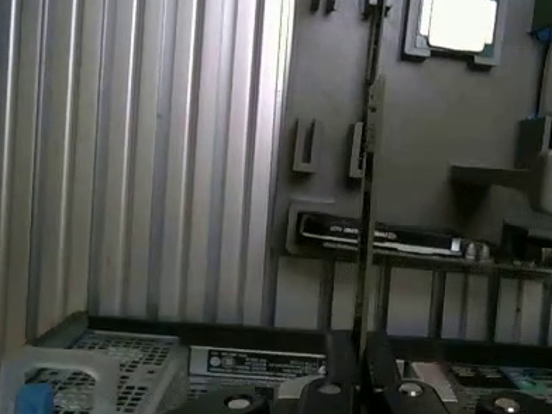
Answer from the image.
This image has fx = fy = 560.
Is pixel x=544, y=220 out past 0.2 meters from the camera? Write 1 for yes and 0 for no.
1
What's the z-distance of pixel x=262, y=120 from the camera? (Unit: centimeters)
Pixel x=262, y=120 lies at roughly 38.0 centimeters from the camera.
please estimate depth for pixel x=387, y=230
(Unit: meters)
The distance between the lens and pixel x=387, y=230 is 0.305 meters.
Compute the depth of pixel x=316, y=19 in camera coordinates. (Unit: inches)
In camera coordinates, pixel x=316, y=19 has a depth of 14.5 inches.
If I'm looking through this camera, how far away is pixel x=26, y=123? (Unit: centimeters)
From the lens, pixel x=26, y=123 is about 38.0 centimeters away.
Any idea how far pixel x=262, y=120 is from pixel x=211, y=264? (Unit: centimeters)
Measured in 3D, the distance from pixel x=262, y=120 to pixel x=211, y=264 is 10.5 centimeters.
